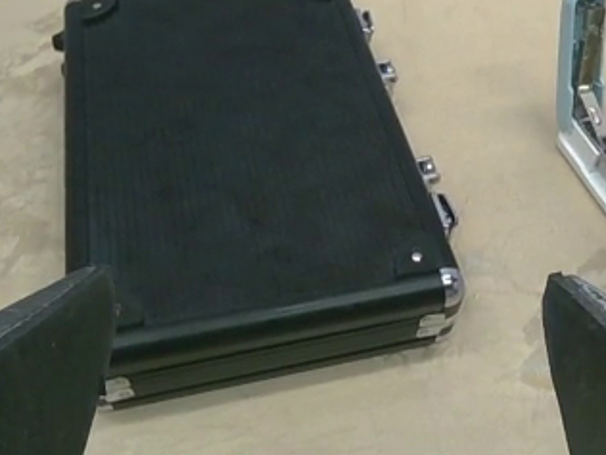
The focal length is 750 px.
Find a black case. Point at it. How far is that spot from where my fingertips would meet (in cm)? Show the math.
Where the fingertips would meet: at (329, 287), depth ≈ 14.8 cm
Black case: at (263, 214), depth ≈ 41.5 cm
Forward = object depth - fingertip depth = 41.5 - 14.8 = 26.7 cm
Right of the fingertips ≈ -5.1 cm
Down from the fingertips ≈ 0.4 cm
Straight-line distance = √(forward² + right² + down²) = √(26.7² + (-5.1)² + 0.4²) = 27.2 cm
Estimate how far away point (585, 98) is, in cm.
52.1
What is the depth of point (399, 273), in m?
0.393
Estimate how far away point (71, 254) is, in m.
0.390
